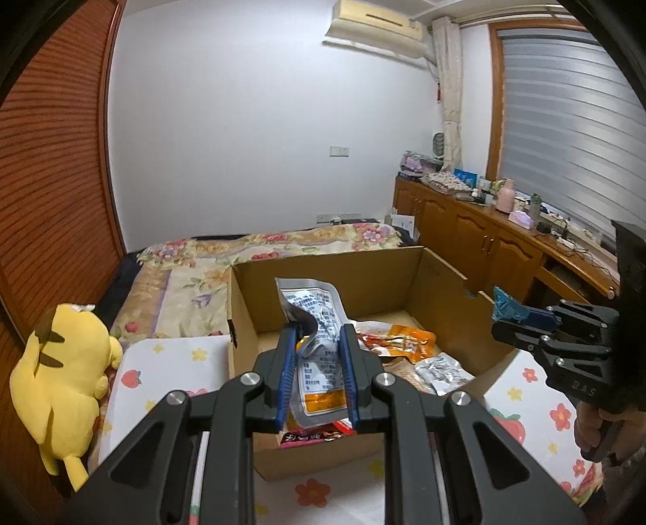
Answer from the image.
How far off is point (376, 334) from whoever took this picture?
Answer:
Its depth is about 35.7cm.
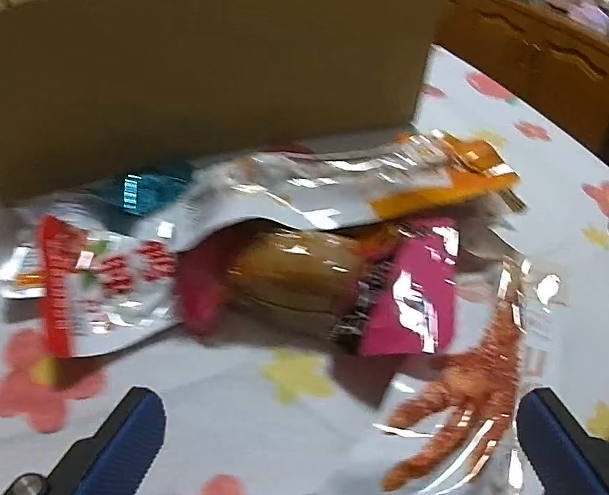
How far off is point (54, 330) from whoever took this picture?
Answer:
Its depth is about 16.1cm.
